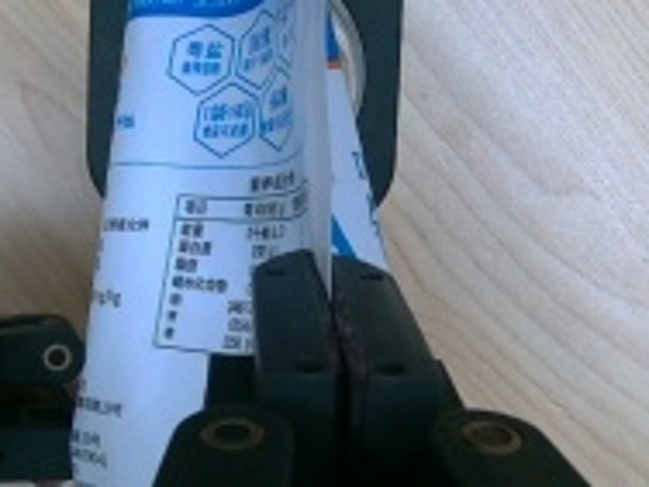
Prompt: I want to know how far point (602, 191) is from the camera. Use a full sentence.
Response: Point (602, 191) lies at roughly 271 mm from the camera.

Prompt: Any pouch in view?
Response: Yes

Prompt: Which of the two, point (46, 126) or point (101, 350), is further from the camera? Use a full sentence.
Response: Out of point (46, 126) and point (101, 350), the one further from the camera is point (46, 126).

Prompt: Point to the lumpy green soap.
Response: I don't see any lumpy green soap in this image.

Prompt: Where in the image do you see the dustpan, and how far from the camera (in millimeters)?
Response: No dustpan in view, so I can't say.

